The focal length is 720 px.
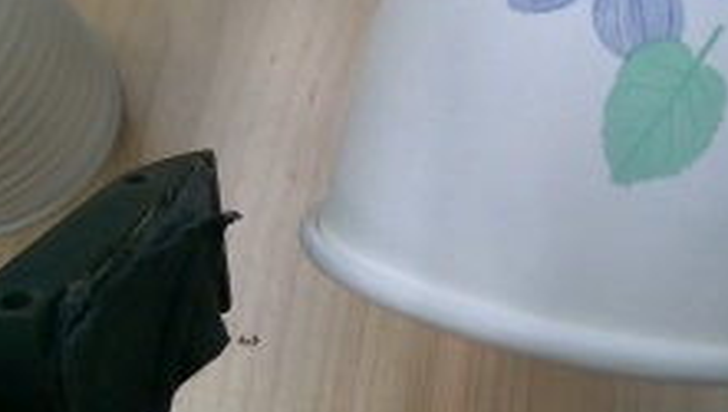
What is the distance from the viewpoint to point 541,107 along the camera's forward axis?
8.0 cm

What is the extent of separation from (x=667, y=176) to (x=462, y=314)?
0.093ft

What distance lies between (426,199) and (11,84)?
12.0 centimetres

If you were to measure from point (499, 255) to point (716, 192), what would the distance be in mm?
26

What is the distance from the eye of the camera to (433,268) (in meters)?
0.09

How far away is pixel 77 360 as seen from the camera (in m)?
0.07

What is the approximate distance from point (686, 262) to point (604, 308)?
0.036ft

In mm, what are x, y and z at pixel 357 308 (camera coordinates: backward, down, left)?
(-195, 27, 1)

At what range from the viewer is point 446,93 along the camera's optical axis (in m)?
0.09

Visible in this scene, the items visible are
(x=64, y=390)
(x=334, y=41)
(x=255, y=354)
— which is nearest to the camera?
(x=64, y=390)

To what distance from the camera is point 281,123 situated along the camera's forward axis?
213 mm

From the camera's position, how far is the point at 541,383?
0.18 meters

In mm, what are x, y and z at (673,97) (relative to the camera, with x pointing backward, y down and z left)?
(-77, -12, -35)

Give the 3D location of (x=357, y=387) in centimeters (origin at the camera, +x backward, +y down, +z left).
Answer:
(-18.8, 4.6, 0.1)

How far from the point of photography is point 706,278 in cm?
7.8

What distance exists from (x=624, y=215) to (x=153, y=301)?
0.172 ft

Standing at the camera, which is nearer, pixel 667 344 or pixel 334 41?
pixel 667 344

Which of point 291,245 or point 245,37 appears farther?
point 245,37

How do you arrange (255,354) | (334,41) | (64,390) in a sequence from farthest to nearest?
(334,41)
(255,354)
(64,390)

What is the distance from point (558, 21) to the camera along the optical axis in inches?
3.12

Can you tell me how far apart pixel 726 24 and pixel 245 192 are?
0.15 meters

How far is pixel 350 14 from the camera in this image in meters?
0.22

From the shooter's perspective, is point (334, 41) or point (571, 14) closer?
point (571, 14)
